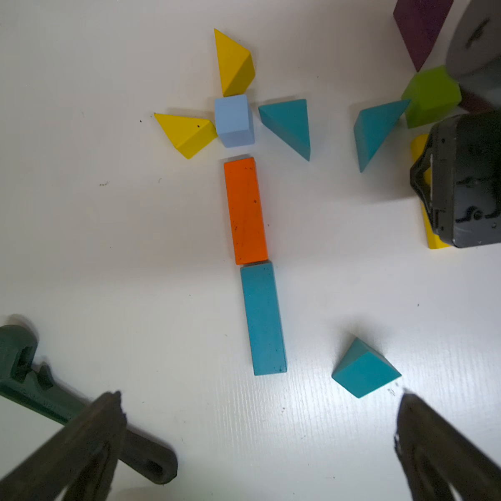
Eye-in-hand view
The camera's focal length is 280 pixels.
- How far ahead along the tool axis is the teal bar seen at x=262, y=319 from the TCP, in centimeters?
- 13.0 centimeters more.
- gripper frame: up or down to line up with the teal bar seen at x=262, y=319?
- For pointing at the teal bar seen at x=262, y=319, the required vertical shift in the end effector's frame is down.
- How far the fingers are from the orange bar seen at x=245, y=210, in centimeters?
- The fingertips are 17.8 centimeters from the orange bar seen at x=245, y=210.
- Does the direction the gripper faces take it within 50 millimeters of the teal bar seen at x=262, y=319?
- No
